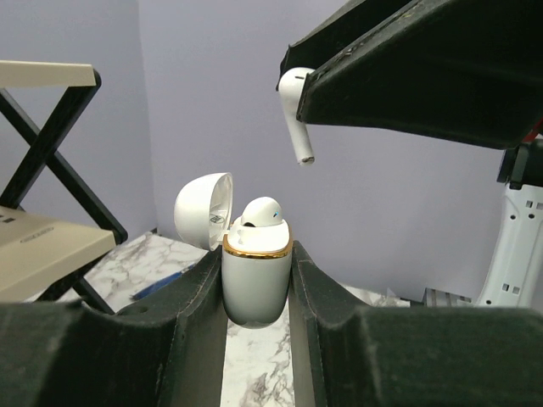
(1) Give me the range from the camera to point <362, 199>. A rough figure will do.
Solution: about 72 cm
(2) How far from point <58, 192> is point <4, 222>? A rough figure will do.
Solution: about 26 cm
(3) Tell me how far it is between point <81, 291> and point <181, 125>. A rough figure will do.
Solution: about 47 cm
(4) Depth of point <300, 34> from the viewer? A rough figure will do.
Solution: about 66 cm
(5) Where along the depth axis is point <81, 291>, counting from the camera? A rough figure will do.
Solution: about 53 cm
